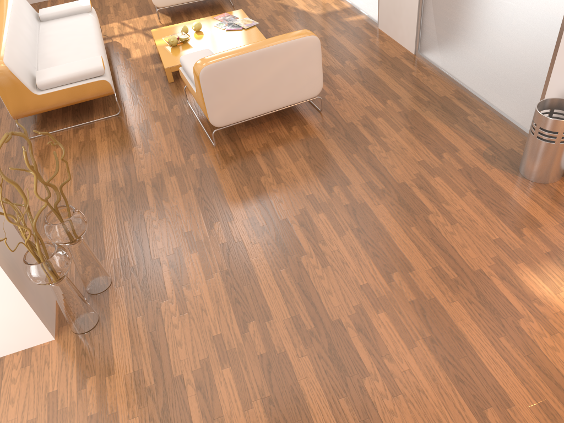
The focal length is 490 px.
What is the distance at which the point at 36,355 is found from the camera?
2455 mm

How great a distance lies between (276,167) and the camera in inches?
134

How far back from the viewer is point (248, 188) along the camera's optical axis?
128 inches

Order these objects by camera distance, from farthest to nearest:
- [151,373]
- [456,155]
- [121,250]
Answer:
[456,155] → [121,250] → [151,373]

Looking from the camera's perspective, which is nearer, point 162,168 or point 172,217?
point 172,217

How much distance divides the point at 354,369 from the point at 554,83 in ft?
6.99

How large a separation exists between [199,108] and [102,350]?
2294mm

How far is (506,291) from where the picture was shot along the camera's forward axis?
2436 mm

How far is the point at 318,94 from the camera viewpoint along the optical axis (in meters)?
3.71

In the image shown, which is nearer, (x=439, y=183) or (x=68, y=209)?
(x=68, y=209)

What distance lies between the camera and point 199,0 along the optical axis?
20.1 feet

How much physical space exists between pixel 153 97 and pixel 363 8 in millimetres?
2441

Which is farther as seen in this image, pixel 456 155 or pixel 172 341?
pixel 456 155

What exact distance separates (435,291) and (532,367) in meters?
0.54

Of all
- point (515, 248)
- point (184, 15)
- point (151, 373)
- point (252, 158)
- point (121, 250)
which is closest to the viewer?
point (151, 373)

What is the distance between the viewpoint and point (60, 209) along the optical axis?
247 centimetres

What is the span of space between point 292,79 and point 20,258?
6.98 ft

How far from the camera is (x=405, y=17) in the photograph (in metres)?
4.37

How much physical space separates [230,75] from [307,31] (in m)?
0.64

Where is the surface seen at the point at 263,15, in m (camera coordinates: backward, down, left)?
(-5.52, -2.22, 0.21)

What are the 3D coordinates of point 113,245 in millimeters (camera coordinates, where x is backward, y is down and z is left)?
(-2986, 210, 1032)

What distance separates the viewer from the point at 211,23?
509cm

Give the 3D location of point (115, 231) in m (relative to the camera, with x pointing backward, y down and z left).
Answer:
(-3.08, 0.12, 1.05)
